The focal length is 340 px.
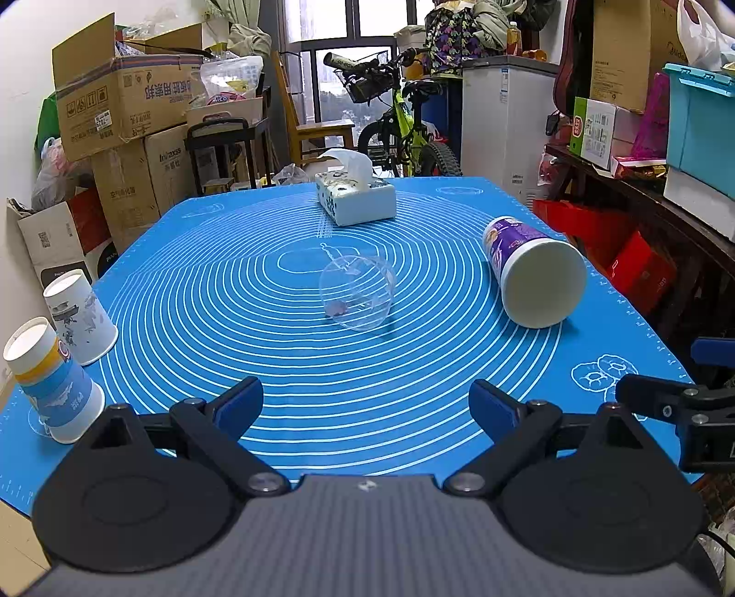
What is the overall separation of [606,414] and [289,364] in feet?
0.737

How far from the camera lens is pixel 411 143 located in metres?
1.098

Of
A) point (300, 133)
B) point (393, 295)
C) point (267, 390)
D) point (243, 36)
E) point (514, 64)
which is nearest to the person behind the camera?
point (267, 390)

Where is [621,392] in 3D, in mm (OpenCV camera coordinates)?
(124, 45, 130)

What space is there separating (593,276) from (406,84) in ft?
2.847

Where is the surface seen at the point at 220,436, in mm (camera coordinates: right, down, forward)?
(-36, 33, 74)

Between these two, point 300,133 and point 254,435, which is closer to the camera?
point 254,435

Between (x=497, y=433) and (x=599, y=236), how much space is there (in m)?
1.114

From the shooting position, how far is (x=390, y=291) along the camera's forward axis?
335 millimetres

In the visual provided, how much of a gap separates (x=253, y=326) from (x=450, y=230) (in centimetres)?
28.9

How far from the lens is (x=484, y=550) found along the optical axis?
0.134 ft

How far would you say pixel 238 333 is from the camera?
29.2cm

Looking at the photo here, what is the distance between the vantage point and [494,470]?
62 mm

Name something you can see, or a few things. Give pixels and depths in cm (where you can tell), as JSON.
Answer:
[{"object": "tissue box", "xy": [356, 195], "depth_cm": 45.1}, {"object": "bicycle", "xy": [404, 123]}, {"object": "clear plastic cup", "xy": [357, 292]}, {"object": "blue mat", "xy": [229, 321], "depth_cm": 30.5}]

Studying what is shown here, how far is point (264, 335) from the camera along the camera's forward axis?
0.288 metres

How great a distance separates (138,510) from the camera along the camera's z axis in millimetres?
42

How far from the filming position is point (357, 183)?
46.2 centimetres

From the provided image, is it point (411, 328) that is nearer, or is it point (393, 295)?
point (411, 328)
